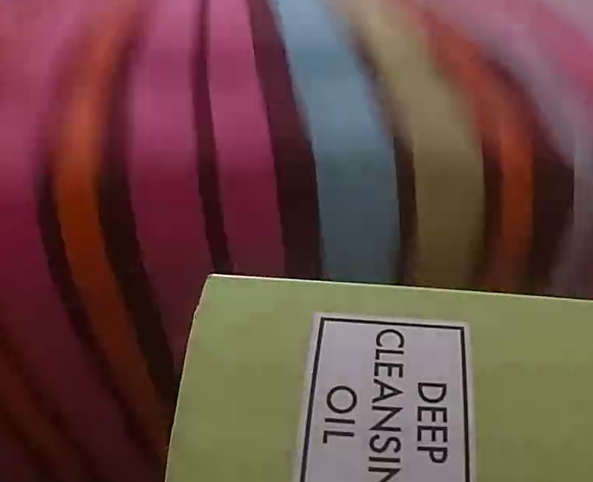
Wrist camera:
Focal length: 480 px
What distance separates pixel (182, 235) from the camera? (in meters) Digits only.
0.17
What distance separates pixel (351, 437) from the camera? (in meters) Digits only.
0.07
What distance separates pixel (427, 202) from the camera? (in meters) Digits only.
0.18
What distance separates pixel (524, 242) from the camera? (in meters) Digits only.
0.19
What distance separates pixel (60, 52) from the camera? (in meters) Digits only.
0.20
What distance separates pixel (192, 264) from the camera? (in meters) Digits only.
0.17
